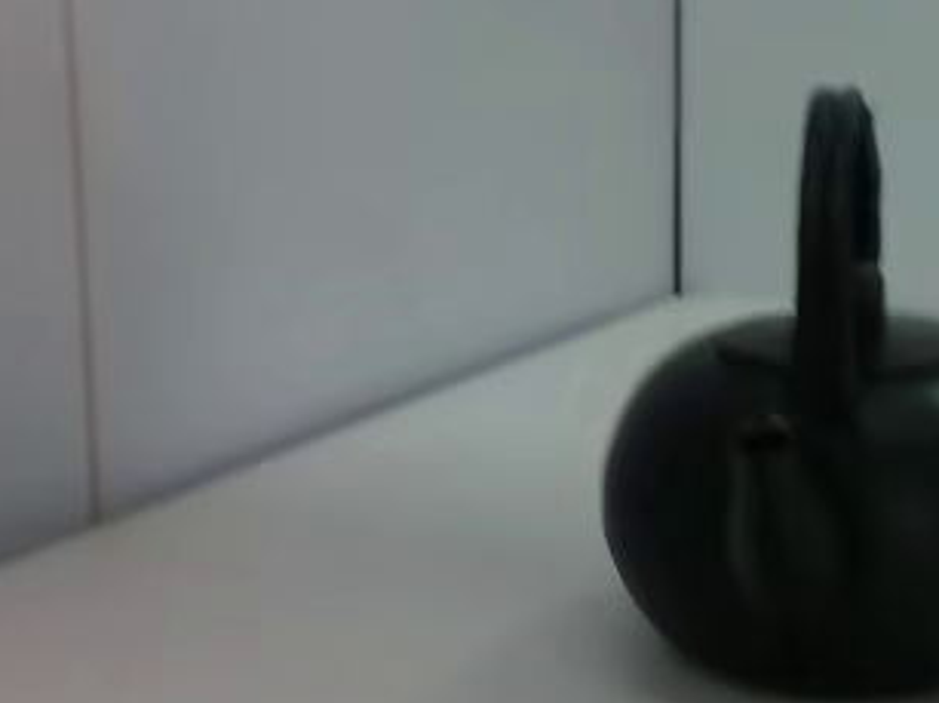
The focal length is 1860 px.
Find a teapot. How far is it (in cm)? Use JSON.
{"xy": [854, 486], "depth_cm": 45.4}
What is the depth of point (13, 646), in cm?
53.7
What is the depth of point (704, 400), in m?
0.485
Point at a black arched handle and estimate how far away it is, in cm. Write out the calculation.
Pixel: (842, 287)
Edges: (835, 422), (851, 90)
Size in pixels = √((851 − 835)² + (422 − 90)²) = 332 px
True size ≈ 8.6 cm
Distance = focal length × true size ÷ size in pixels = 1860 × 8.6 ÷ 332 = 48.2 cm
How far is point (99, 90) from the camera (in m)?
0.631
